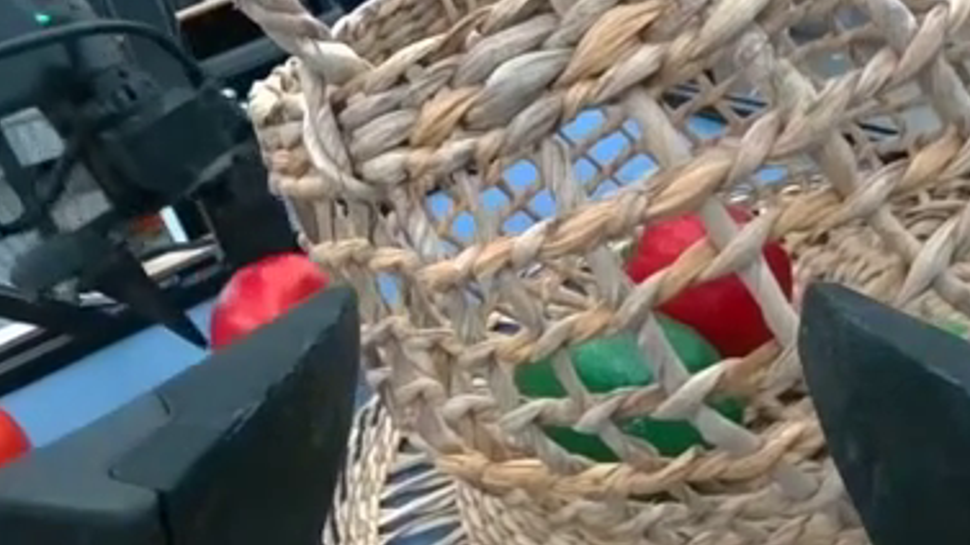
For alignment with the basket at 868,29, the direction of travel is right.
The approach depth from the fingertips to the basket at 868,29 is about 0.057 meters.
Aiming the end effector at the basket at 868,29 requires, in the camera image, a move up.
